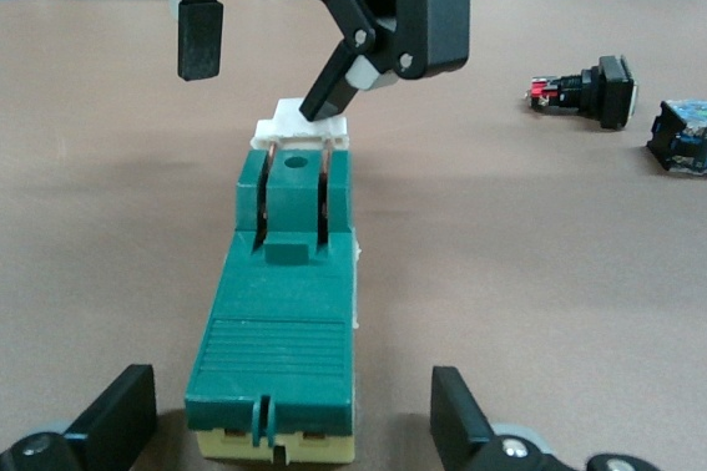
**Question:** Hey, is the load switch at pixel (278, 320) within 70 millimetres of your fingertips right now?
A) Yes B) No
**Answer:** A

